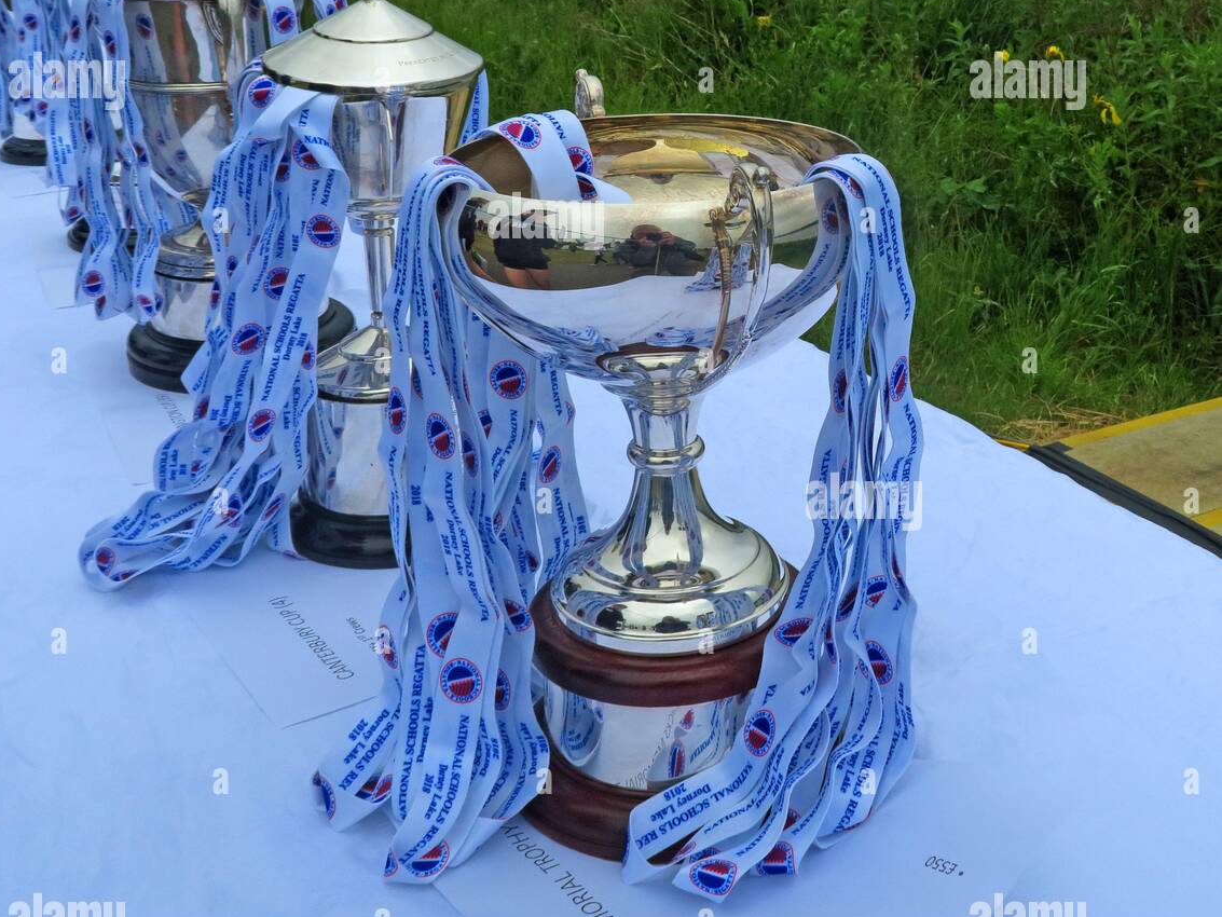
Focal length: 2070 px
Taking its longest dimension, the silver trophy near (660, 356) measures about 35.2 centimeters.
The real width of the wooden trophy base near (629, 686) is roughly 11.2 centimeters.
